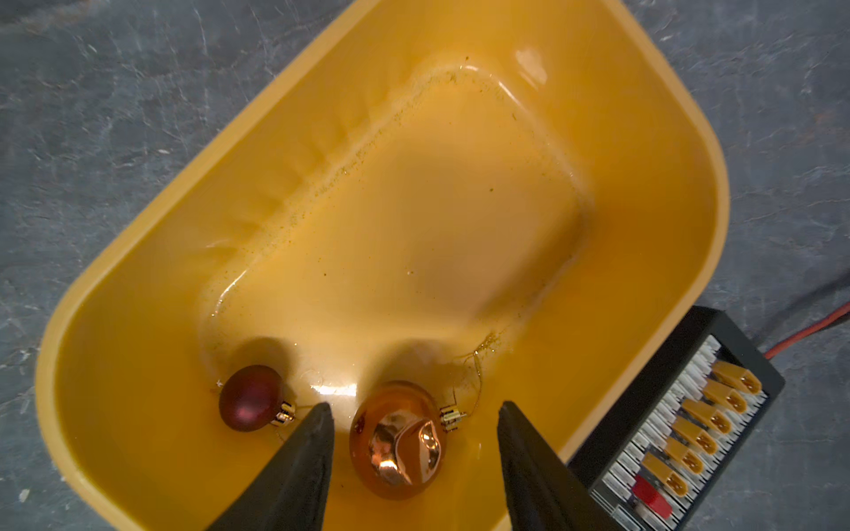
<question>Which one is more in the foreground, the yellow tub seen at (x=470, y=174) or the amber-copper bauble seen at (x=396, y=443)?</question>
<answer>The amber-copper bauble.</answer>
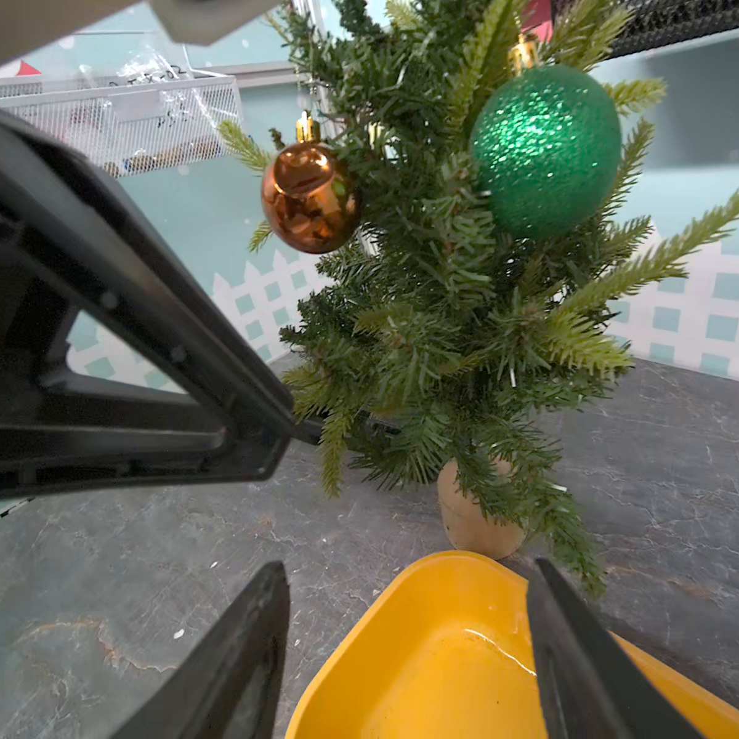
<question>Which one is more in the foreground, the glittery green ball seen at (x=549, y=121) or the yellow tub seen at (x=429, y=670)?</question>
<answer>The glittery green ball.</answer>
